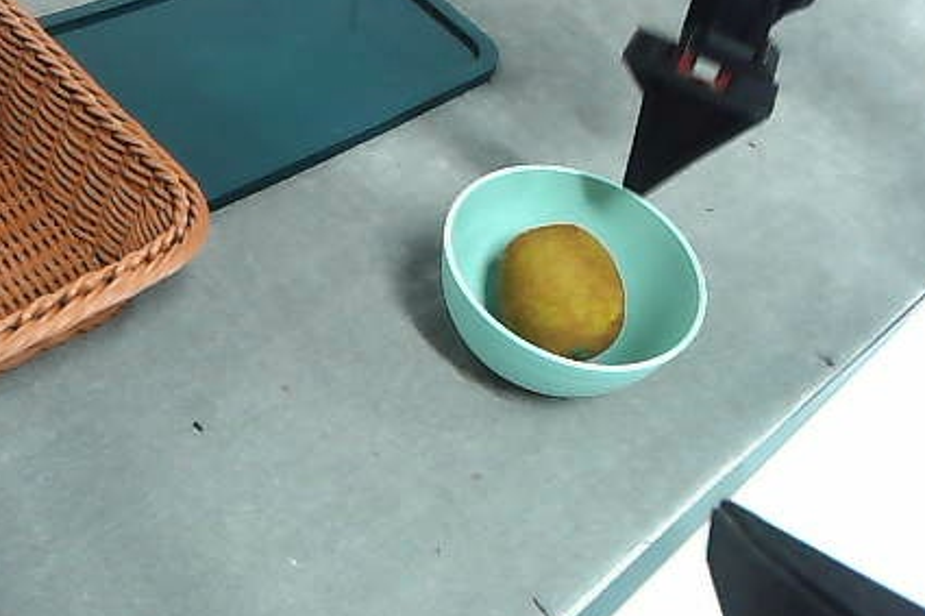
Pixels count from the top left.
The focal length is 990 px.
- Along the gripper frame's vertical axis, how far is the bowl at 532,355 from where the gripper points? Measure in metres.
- Down: 0.100 m.
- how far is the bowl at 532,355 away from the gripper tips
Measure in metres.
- 0.307 m.
